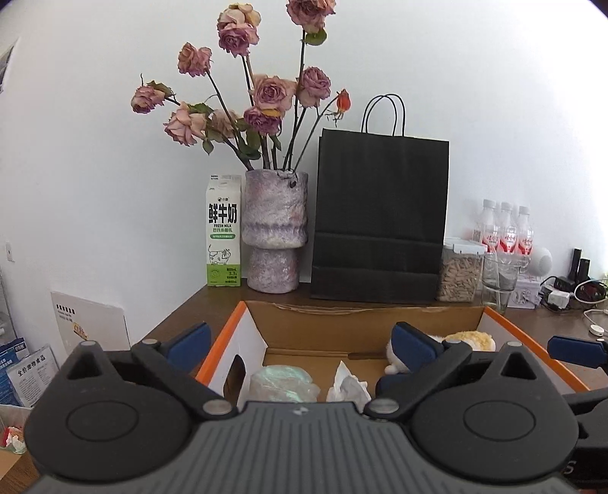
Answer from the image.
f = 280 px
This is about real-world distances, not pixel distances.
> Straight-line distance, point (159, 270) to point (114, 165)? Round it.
About 13 inches.
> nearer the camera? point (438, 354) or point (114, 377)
Point (114, 377).
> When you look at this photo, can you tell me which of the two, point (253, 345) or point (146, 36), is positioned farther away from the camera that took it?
Point (146, 36).
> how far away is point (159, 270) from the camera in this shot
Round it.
About 28 inches.
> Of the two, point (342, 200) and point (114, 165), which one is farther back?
Point (114, 165).
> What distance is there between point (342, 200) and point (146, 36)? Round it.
About 30 inches.
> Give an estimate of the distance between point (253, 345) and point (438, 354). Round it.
About 10 inches.
